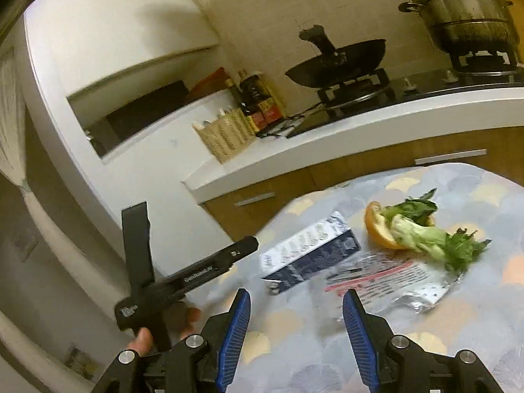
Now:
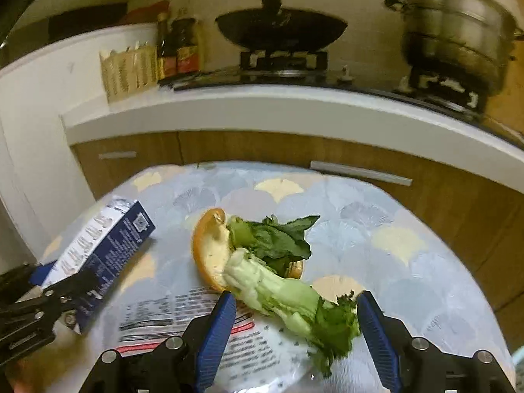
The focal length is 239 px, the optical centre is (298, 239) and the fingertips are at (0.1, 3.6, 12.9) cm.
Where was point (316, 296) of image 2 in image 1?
[444, 233]
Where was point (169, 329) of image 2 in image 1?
[360, 273]
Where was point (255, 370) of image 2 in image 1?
[416, 281]
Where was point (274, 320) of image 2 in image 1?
[422, 257]
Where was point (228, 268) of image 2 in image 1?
[393, 226]
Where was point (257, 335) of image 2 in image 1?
[414, 267]
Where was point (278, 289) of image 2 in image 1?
[423, 233]
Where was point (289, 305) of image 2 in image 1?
[430, 241]
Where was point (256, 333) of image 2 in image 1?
[413, 266]
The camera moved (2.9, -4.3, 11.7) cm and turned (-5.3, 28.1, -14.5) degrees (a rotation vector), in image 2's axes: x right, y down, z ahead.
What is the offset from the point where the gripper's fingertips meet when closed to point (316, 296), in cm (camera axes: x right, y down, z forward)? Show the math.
Same point in image 1: (444, 233)
Lens distortion: large, but it mostly cancels out here
Without the rotation = (444, 233) rotated by (5.3, -28.1, 14.5) degrees = (313, 231)
Shift in y = 231 - 296 = -65 px
Pixels from centre = 231 - 239 = -8 px
Depth = (focal length * move down - pixels from centre * move ahead) / shift = (239 * (-4.3) - (-8) * 11.7) / (-65) = (-1027.7 - (-93.6)) / (-65) = -934.1 / (-65) = 14.4 cm
Right of the camera = (x - centre x) * depth / focal length = (316 - 298) * 14.4 / 239 = 1.1 cm
Down from the camera = (y - centre y) * depth / focal length = (296 - 239) * 14.4 / 239 = 3.4 cm
Offset = (right, down, depth) - fingertips = (1.1, 3.4, 14.4) - (0.1, 3.6, 12.9) = (1.0, -0.2, 1.5) cm
Between the fingers? maybe
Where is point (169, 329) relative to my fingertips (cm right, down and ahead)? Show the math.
Same point in image 1: (360, 273)
Lens distortion: too large to triangulate
Depth: about 14.1 cm
Right of the camera: about -9.0 cm
Down from the camera: about 6.3 cm
Offset = (right, down, depth) - fingertips = (-9.0, 6.3, 14.1) - (0.1, 3.6, 12.9) = (-9.1, 2.7, 1.2) cm
Between the fingers? no
